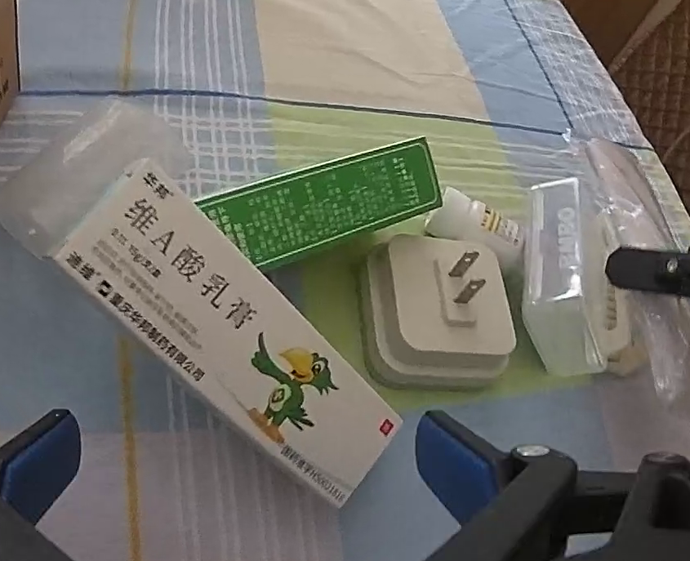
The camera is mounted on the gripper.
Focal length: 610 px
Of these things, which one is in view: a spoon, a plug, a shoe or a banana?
Plug
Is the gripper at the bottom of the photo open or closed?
Open
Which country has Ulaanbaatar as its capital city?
Ulaanbaatar is the capital city of Mongolia.
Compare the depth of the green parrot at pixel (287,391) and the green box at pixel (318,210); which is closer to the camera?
The green parrot is closest.
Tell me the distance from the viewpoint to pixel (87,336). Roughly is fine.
218 mm.
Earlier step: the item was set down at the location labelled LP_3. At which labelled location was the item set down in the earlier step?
LP_3
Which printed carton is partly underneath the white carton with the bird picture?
The green carton is partly underneath the white one.
